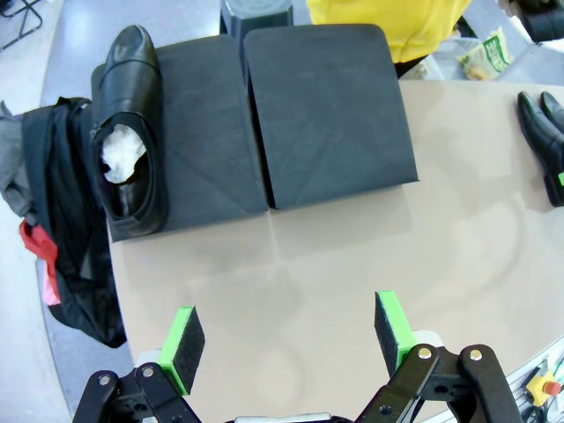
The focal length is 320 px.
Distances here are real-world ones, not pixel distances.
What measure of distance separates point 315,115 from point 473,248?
0.357 meters

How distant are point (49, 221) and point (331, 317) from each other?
0.739 meters

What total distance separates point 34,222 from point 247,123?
0.756 m

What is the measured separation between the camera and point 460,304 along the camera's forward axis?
473 mm

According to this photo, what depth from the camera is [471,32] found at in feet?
5.199

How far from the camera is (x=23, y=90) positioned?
143.4cm

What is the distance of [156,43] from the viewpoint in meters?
1.559

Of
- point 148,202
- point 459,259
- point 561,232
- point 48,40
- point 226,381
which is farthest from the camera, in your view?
point 48,40

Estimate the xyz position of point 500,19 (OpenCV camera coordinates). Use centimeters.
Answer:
(137.3, -125.4, 141.6)

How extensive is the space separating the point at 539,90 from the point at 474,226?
0.478m

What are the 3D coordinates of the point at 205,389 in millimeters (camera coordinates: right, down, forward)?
(-116, 254, 415)

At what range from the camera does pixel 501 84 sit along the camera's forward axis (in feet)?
1.872

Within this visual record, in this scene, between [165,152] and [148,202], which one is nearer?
[148,202]

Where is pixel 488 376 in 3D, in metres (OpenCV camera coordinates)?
(0.063, 0.049, 0.075)

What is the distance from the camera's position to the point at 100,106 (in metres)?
0.313

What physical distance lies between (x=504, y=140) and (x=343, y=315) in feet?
1.599

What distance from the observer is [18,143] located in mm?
589

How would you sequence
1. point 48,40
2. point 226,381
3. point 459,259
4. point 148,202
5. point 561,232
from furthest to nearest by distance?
point 48,40
point 561,232
point 459,259
point 226,381
point 148,202

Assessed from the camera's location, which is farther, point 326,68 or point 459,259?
point 459,259

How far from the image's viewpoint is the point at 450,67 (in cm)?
169.8

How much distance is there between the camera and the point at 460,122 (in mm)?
537

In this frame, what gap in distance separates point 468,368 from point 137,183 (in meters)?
0.345

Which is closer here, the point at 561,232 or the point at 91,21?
the point at 561,232
